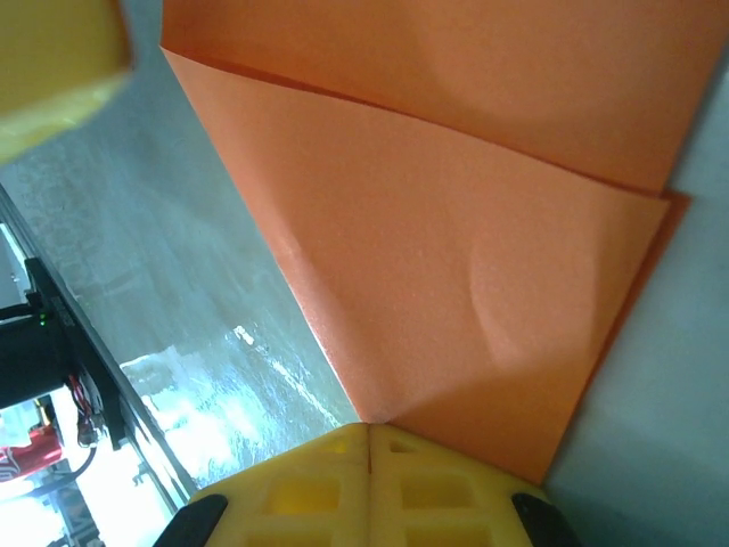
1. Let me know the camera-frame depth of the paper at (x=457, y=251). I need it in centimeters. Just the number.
6
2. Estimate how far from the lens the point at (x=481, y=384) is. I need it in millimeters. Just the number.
67
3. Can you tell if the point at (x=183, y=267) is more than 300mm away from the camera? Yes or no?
No
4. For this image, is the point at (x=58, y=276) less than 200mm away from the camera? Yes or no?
No
